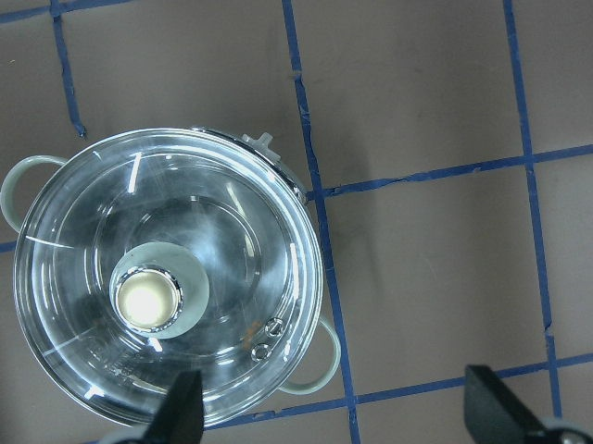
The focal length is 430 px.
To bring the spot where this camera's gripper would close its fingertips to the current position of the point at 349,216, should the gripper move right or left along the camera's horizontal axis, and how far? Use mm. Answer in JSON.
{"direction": "right", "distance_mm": 41}

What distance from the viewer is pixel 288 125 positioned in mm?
460

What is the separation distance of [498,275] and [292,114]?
29.0 centimetres

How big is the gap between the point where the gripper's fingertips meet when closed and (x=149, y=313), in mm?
159

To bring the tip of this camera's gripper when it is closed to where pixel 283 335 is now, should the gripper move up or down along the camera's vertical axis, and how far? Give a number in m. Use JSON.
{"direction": "down", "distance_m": 0.036}

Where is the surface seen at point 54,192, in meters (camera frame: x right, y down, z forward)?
(-0.192, -0.020, 0.331)

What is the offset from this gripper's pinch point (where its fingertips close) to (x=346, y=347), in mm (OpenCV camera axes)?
(38, 83, 319)

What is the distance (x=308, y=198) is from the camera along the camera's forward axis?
466mm

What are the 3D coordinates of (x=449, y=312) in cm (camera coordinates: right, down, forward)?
(16.5, 10.4, 47.8)

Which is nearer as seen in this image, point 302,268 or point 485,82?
point 302,268

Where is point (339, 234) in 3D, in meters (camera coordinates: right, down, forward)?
(0.041, 0.017, 0.470)

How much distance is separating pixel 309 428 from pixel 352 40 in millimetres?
431

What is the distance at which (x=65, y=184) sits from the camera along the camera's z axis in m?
0.333

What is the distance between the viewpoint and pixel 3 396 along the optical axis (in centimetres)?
47.1

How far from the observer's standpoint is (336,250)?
0.471 metres

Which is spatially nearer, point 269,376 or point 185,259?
point 185,259

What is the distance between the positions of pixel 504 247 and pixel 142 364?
1.277ft

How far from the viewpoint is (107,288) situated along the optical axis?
0.393 metres

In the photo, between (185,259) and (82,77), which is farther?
(82,77)

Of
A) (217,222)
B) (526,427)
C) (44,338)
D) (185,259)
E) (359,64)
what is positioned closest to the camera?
(526,427)

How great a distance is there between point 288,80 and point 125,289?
0.283 m

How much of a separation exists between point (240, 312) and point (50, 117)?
289mm

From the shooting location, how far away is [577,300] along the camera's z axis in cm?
48.1

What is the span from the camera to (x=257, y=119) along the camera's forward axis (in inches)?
18.07

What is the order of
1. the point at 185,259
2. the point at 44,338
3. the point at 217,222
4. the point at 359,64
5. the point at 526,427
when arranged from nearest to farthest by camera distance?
the point at 526,427 → the point at 185,259 → the point at 44,338 → the point at 217,222 → the point at 359,64

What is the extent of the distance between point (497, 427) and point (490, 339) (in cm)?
40.1

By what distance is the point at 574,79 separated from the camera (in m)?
0.465
